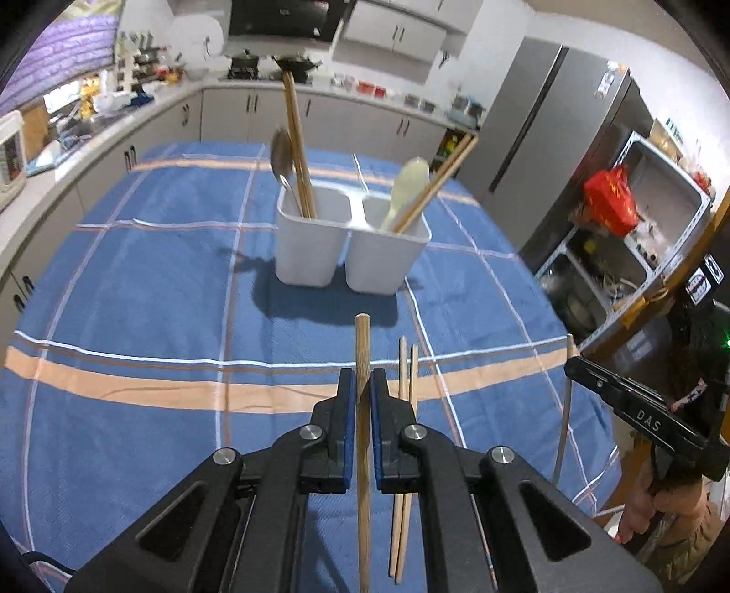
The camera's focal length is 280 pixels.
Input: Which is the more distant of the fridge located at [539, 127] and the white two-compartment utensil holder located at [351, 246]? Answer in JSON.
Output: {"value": "fridge"}
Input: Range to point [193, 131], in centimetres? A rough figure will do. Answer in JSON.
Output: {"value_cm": 141}
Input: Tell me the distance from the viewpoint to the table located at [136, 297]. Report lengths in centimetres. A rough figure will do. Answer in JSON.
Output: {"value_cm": 23}
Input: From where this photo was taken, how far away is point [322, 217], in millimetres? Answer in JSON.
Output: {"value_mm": 301}
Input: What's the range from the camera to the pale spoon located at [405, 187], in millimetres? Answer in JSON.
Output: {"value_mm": 296}
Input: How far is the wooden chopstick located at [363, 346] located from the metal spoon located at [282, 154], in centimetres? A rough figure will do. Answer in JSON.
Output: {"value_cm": 21}
